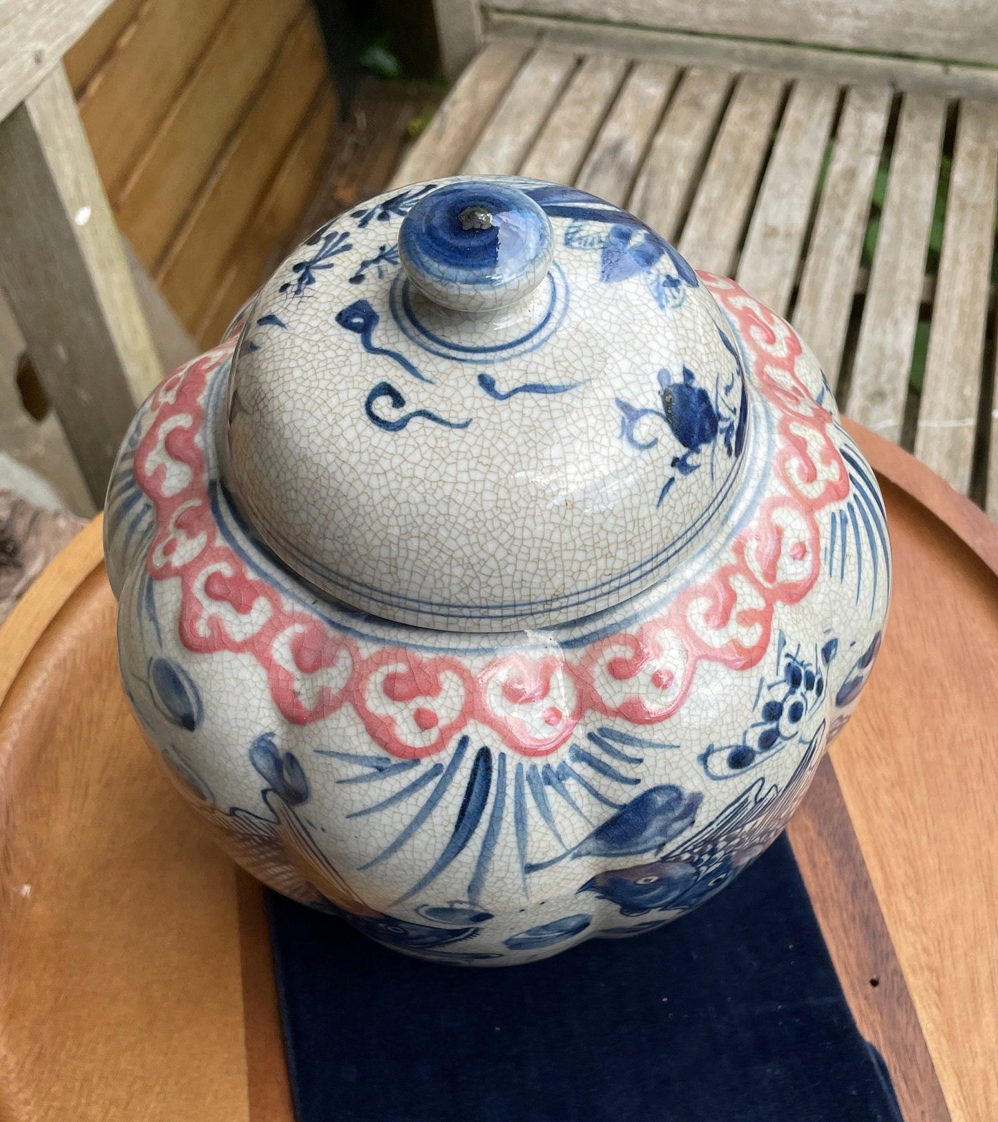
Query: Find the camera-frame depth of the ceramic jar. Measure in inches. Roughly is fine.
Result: 18 in
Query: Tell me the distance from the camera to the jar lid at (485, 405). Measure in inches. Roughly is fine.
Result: 17 in
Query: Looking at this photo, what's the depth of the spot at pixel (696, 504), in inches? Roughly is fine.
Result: 18 in
